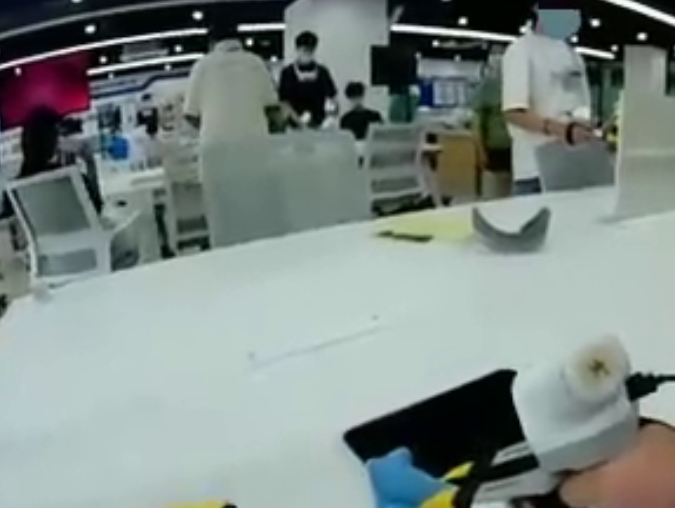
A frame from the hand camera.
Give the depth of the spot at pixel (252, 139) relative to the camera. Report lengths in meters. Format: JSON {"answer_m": 1.32}
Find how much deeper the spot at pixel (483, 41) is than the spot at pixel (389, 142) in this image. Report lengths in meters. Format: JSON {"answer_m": 2.38}
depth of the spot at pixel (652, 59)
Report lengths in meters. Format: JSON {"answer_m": 4.74}
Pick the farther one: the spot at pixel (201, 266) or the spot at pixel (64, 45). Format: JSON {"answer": "spot at pixel (64, 45)"}
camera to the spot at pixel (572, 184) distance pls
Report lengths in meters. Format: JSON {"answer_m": 1.73}
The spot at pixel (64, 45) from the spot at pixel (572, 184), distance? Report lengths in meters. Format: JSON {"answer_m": 6.71}
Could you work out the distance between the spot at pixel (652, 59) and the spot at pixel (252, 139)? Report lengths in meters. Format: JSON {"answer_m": 5.53}
